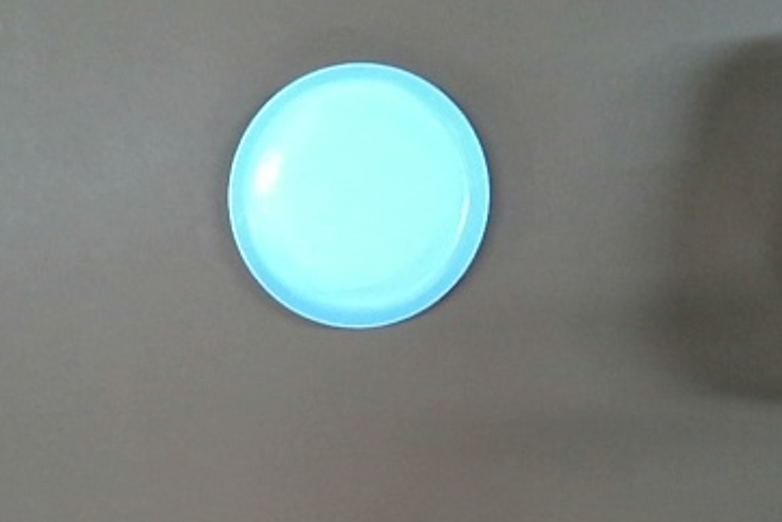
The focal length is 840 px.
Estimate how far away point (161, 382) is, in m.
0.652
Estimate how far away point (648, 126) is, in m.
0.596
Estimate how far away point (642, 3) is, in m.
0.581
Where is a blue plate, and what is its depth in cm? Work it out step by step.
Position in the image: (360, 172)
Endpoints: (359, 63), (359, 328)
Size in the image = 328 - 63 = 265 px
True size ~ 18.7 cm
Distance = focal length * true size / size in the image = 840 * 18.7 / 265 = 59.3 cm
